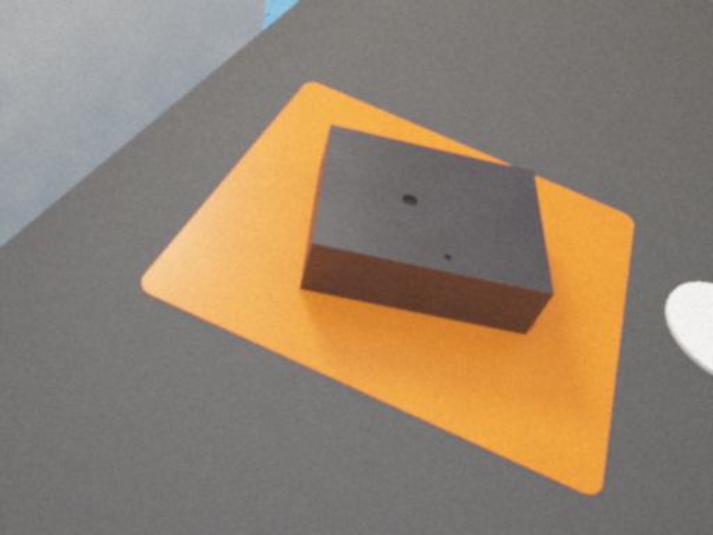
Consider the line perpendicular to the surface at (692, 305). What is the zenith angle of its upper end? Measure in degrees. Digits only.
0
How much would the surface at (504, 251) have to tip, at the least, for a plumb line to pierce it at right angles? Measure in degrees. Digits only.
0
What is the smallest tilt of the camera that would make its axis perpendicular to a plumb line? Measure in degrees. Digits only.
47
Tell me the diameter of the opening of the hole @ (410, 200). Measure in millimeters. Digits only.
12
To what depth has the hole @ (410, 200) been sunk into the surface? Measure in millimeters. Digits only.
4
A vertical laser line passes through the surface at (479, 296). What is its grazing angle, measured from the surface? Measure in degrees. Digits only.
0
